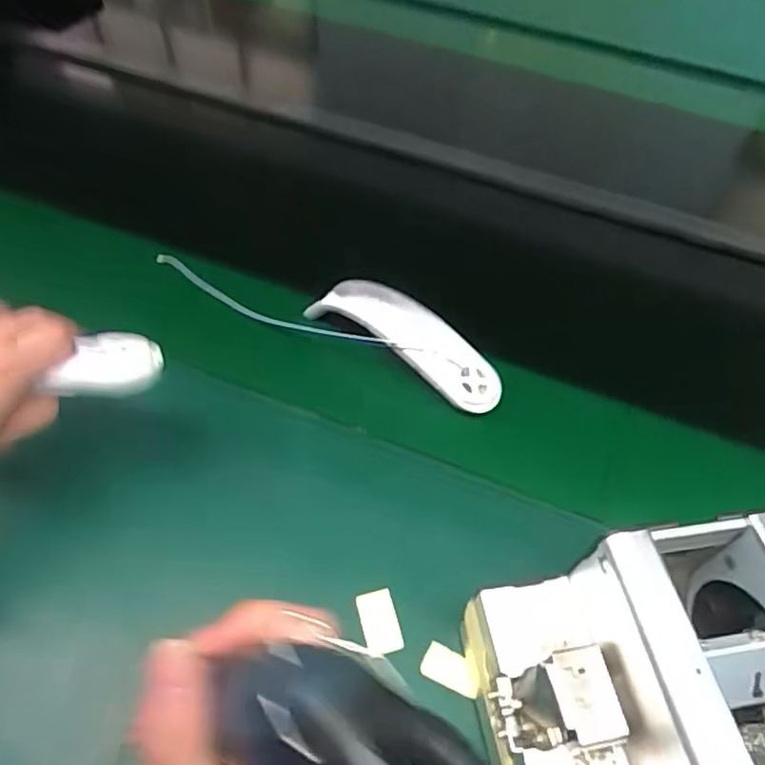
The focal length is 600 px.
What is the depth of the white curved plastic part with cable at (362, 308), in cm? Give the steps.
Edge pixels: (161, 254), (499, 402)
True size ≈ 35.7 cm
Apparent size = sqrt((499 - 161)^2 + (402 - 254)^2) = 369 px
Distance = focal length * true size / apparent size = 600 * 35.7 / 369 = 58.0 cm
